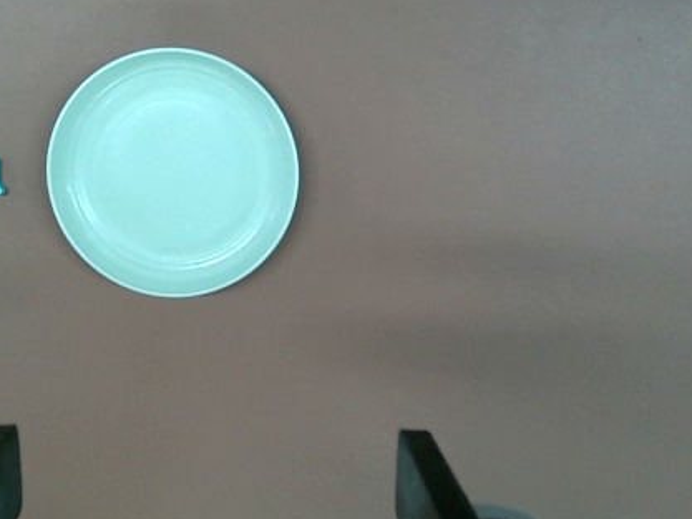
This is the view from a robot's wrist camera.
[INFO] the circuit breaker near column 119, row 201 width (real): Not in this picture
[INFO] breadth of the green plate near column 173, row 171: 20.1 cm
